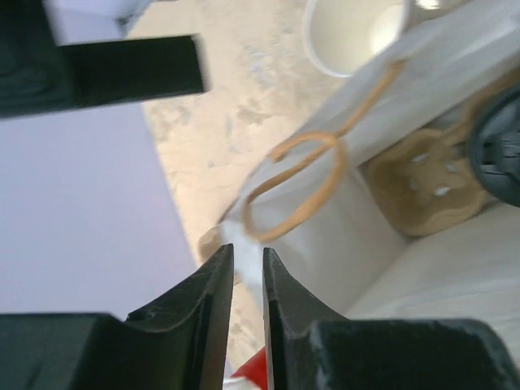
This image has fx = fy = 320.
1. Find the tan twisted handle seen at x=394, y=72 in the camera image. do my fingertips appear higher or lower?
Lower
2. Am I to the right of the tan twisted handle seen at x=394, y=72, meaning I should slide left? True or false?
False
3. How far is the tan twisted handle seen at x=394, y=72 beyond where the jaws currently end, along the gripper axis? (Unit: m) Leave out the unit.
0.043
